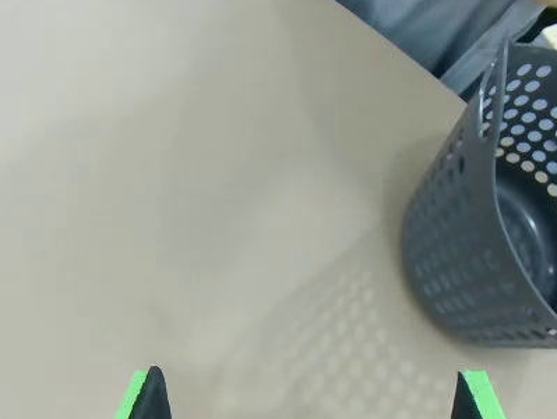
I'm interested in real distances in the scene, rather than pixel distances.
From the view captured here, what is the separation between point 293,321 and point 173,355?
0.365ft

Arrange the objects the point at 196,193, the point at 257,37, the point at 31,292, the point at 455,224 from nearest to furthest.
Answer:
the point at 455,224, the point at 31,292, the point at 196,193, the point at 257,37

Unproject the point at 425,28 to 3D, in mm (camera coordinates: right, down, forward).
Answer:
(172, -219, 563)

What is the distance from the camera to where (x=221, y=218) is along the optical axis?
18.51 inches

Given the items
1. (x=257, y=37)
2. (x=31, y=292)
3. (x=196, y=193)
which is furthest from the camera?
(x=257, y=37)

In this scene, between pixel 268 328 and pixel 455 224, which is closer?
pixel 455 224

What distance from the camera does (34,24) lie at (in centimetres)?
51.4

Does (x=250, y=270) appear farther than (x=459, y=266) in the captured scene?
Yes

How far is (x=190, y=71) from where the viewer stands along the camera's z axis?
0.52 meters

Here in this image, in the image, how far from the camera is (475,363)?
0.46 meters

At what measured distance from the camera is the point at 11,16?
514mm

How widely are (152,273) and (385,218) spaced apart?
0.23m

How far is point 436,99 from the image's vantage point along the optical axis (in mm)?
562

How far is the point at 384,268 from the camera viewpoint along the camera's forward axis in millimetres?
480

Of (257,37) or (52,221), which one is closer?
(52,221)

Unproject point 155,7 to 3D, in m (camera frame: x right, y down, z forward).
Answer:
(-0.144, -0.234, 0.545)

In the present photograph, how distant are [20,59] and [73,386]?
0.35 m

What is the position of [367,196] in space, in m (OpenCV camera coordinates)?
(0.089, -0.014, 0.504)

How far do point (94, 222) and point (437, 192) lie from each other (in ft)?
0.99

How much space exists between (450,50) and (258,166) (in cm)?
28.0

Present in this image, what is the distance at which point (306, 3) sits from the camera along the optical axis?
0.58 meters

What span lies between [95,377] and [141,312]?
71mm

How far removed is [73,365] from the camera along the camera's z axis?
0.40 m
